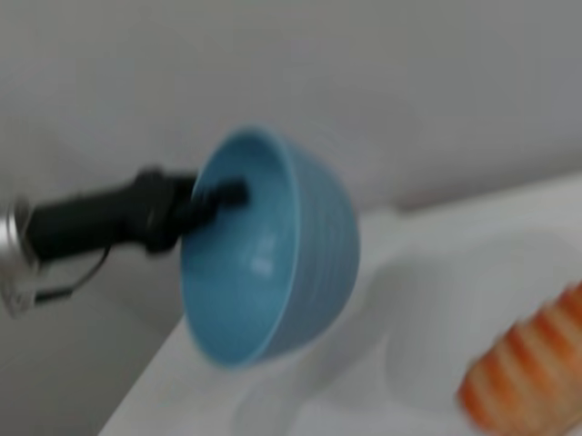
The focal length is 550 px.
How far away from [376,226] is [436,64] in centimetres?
20.7

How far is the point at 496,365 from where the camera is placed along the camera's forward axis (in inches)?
12.01

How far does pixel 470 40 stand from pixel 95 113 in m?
0.58

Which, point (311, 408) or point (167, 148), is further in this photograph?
point (167, 148)

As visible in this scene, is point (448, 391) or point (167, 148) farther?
point (167, 148)

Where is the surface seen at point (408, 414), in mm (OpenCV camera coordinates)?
(77, 135, 382)

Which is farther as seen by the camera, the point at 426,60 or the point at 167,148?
the point at 167,148

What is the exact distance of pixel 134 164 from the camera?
0.89 metres

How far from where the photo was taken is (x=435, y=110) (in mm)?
517

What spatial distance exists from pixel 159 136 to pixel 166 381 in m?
0.34

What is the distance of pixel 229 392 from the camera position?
1.959 ft

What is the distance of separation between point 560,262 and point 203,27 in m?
0.42

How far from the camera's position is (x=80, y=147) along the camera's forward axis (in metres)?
0.93

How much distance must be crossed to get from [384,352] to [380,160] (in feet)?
0.79

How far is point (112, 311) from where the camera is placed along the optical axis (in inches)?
52.26

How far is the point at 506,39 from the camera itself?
1.399 ft

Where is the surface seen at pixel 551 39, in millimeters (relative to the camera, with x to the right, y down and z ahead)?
(188, -133, 411)

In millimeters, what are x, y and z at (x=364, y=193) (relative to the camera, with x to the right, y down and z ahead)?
(82, -31, 675)

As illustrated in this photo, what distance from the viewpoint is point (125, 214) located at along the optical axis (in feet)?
1.40

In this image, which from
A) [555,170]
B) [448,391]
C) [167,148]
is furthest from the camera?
[167,148]

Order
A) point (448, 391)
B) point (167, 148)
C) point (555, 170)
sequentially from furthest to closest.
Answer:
point (167, 148), point (555, 170), point (448, 391)

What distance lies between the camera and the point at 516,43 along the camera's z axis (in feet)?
1.40

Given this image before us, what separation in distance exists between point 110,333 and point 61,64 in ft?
2.53
